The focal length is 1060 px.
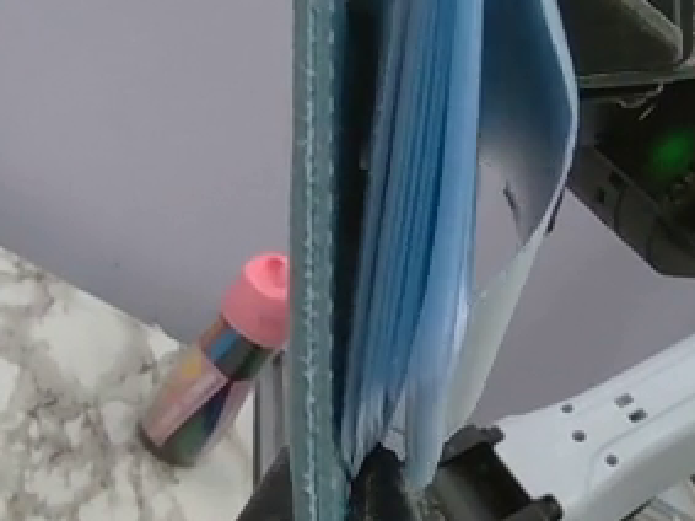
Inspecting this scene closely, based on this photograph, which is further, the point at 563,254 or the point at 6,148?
the point at 563,254

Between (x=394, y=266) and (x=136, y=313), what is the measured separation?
687 millimetres

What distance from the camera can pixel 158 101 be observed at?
2.326ft

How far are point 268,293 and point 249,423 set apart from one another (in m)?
0.161

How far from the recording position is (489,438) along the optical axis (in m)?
0.480

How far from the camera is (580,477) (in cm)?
46.8

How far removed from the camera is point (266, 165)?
0.734m

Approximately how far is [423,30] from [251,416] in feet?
2.064

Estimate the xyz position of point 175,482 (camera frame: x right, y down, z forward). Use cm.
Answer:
(-9.6, 12.5, 59.3)

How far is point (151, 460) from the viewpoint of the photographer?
0.598m

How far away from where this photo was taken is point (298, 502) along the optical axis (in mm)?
99

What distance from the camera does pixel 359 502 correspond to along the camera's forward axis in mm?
114

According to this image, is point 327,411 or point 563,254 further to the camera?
point 563,254

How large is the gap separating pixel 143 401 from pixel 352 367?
21.95 inches

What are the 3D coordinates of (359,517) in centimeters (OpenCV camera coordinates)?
(0.1, 2.7, 11.0)

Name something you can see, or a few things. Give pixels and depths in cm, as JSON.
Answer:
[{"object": "pink-capped bottle", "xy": [219, 362], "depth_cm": 58.5}, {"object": "pale blue credit cards", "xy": [455, 104], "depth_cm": 9.6}]

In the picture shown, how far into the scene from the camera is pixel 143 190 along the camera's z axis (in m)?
0.733

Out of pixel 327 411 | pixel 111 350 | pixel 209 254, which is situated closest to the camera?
pixel 327 411
